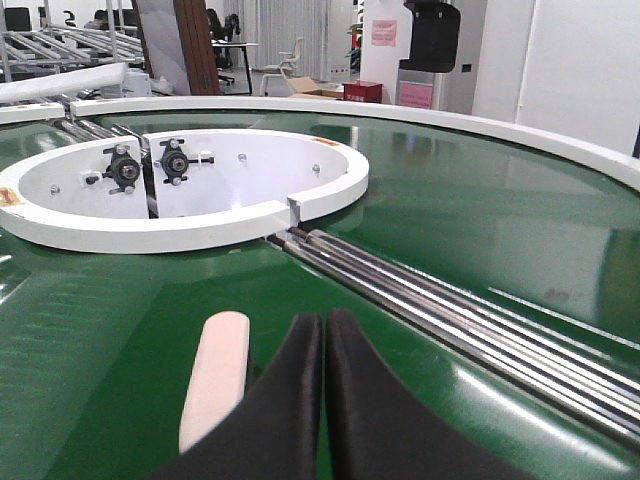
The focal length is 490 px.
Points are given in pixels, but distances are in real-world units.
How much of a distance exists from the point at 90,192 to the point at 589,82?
9.840 ft

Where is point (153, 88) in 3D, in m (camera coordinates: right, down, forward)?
(-0.703, -0.562, 2.091)

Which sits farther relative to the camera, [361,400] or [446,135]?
[446,135]

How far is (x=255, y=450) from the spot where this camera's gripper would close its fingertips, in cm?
5.7

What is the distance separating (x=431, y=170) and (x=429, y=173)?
26 millimetres

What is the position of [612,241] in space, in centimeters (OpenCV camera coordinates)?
(40.8, 2.7, 70.2)

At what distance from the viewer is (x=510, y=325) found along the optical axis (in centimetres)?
50.3

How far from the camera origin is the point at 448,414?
0.39 metres

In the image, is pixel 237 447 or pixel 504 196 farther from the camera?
pixel 504 196

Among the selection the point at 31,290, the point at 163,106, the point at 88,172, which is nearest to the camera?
the point at 31,290

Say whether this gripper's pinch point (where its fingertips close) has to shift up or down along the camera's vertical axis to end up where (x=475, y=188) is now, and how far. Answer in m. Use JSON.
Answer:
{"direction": "up", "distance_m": 0.093}

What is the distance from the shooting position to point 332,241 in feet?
2.26

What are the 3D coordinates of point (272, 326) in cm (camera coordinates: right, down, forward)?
(-4.8, 10.4, 49.5)

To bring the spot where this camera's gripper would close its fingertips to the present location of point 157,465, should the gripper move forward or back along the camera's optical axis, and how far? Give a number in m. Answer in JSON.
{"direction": "forward", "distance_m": 0.219}

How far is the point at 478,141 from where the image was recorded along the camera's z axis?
50.19 inches

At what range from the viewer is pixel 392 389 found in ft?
0.27

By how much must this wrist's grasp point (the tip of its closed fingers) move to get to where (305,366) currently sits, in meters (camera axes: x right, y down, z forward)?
(-0.003, -0.003, -0.028)

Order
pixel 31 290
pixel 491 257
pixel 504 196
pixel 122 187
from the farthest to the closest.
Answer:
pixel 122 187 > pixel 504 196 > pixel 491 257 > pixel 31 290

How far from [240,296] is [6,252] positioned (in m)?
0.33

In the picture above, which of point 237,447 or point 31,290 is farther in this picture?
point 31,290

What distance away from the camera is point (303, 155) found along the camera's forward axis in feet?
3.62

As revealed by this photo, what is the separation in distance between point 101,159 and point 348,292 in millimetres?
687

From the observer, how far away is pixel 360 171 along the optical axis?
0.86 m

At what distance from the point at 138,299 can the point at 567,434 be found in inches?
16.54

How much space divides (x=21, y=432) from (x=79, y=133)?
106.5cm

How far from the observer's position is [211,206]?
1.18 metres

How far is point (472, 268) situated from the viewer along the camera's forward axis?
623 mm
